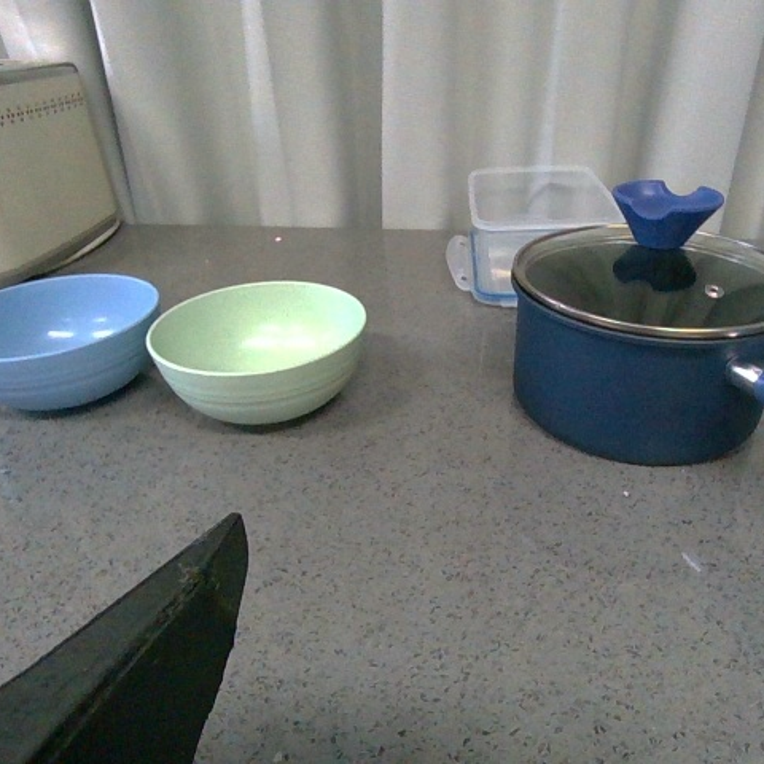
Q1. How far are you from the green bowl at x=253, y=354? Measure from the fingertips. Report lengths in m. Leave out the unit.
A1. 0.375

